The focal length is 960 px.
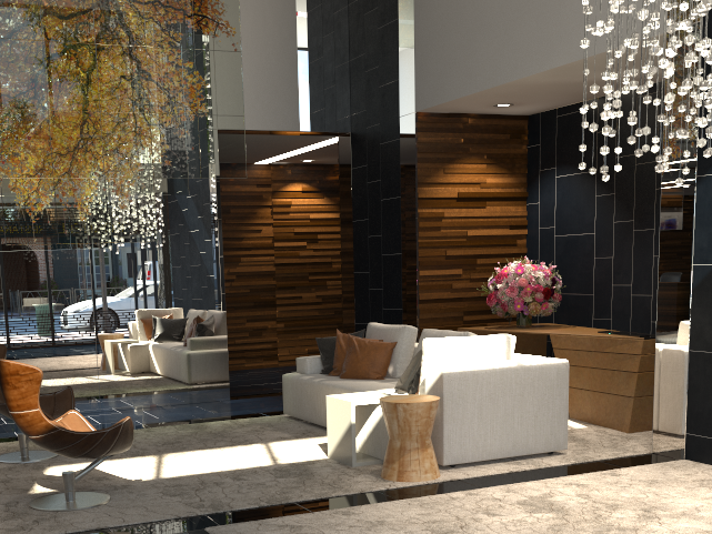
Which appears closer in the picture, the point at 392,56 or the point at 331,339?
the point at 331,339

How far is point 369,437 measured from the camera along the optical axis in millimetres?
6720

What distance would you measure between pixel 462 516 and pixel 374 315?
5417 mm

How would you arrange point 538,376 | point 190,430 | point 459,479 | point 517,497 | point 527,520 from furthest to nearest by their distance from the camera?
1. point 190,430
2. point 538,376
3. point 459,479
4. point 517,497
5. point 527,520

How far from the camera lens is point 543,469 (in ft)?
20.8

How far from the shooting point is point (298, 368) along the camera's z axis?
343 inches

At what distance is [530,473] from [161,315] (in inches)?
192

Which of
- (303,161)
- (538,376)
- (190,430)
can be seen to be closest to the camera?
(538,376)

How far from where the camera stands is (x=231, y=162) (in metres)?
9.26

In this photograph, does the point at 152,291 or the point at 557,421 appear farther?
the point at 152,291

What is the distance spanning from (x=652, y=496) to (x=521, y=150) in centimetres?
531

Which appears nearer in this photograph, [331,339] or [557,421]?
[557,421]

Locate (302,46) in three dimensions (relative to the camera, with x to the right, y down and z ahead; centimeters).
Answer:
(-58, -226, 1062)

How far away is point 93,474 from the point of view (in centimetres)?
642

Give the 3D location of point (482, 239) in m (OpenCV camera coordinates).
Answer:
(1.27, -0.25, 9.99)

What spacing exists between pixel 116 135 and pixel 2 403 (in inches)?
115

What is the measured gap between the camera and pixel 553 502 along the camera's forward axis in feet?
17.7

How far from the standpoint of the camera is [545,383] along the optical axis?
668cm

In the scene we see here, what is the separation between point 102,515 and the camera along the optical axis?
527 cm

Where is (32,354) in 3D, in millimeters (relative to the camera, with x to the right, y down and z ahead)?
(-3176, 841, 9246)

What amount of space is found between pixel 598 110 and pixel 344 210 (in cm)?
300

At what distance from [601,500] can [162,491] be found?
8.74 ft

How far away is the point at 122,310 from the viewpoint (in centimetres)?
967
